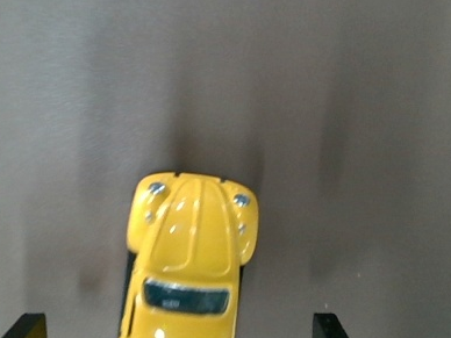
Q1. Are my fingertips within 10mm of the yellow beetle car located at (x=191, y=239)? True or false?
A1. false

